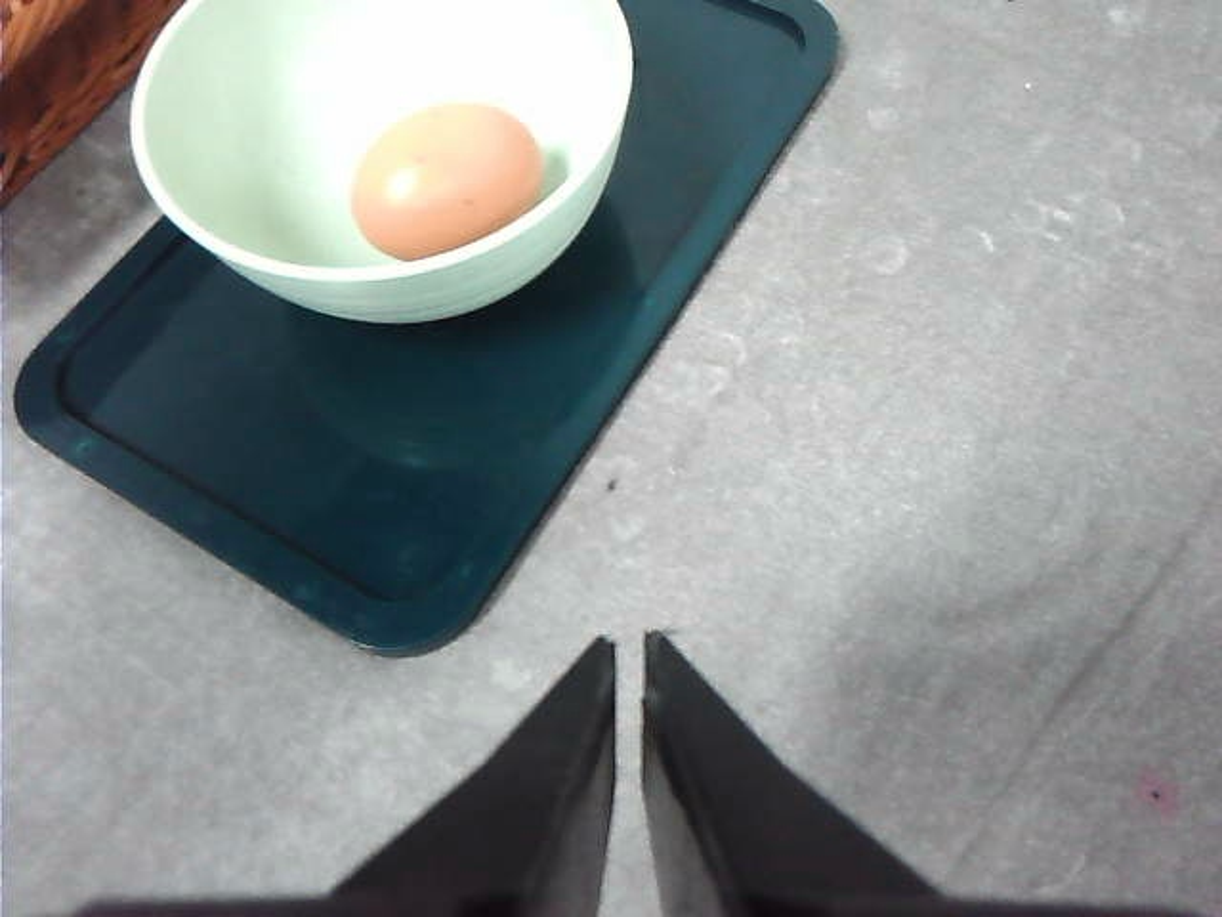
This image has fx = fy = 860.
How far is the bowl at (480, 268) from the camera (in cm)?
21.9
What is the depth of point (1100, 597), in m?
0.232
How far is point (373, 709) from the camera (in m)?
0.227
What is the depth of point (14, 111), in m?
0.273
